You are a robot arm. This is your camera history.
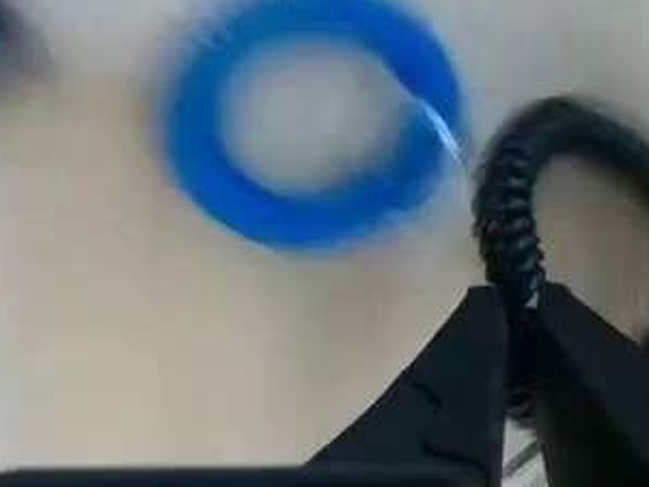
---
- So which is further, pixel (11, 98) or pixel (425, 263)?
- pixel (11, 98)
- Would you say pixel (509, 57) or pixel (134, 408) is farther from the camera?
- pixel (134, 408)
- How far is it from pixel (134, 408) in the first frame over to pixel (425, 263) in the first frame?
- 71 millimeters
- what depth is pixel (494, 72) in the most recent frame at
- 127 millimeters
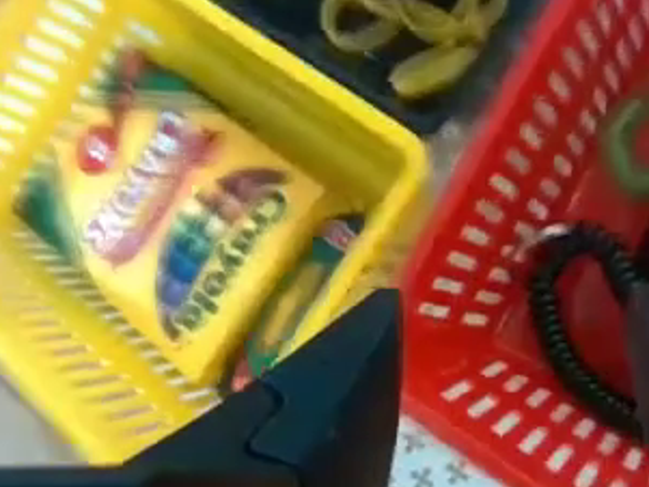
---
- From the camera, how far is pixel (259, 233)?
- 215 millimeters
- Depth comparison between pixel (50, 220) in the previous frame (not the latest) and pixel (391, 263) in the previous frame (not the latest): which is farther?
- pixel (50, 220) in the previous frame (not the latest)
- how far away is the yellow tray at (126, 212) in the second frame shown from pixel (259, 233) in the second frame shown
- 49 millimeters
